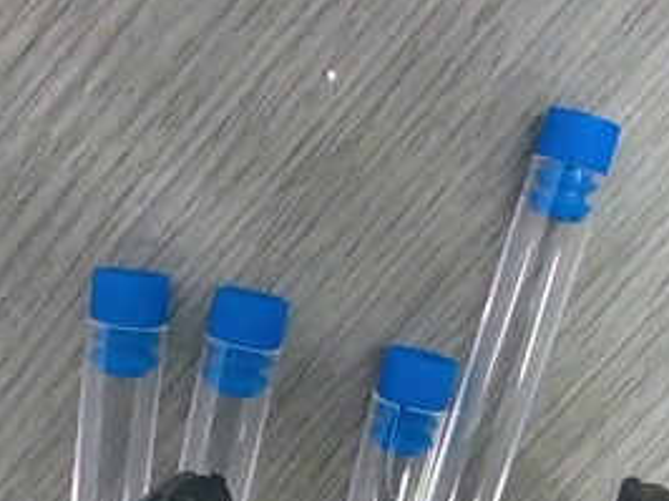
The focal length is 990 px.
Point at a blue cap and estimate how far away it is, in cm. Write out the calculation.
Pixel: (582, 139)
Endpoints: (541, 127), (615, 150)
Apparent size = sqrt((615 - 541)^2 + (150 - 127)^2) = 77 px
Physical size: about 1.3 cm
Distance from the camera = focal length * physical size / apparent size = 990 * 1.3 / 77 = 16.7 cm
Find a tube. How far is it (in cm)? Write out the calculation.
Pixel: (129, 300)
Endpoints: (79, 404), (154, 412)
Apparent size = sqrt((154 - 79)^2 + (412 - 404)^2) = 75 px
Physical size: about 1.3 cm
Distance from the camera = focal length * physical size / apparent size = 990 * 1.3 / 75 = 17.2 cm
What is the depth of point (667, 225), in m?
0.173
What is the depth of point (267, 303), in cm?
16.3
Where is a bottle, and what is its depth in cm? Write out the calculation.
Pixel: (471, 467)
Endpoints: (475, 335), (547, 359)
Apparent size = sqrt((547 - 475)^2 + (359 - 335)^2) = 76 px
Physical size: about 1.3 cm
Distance from the camera = focal length * physical size / apparent size = 990 * 1.3 / 76 = 16.9 cm
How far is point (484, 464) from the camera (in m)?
0.179
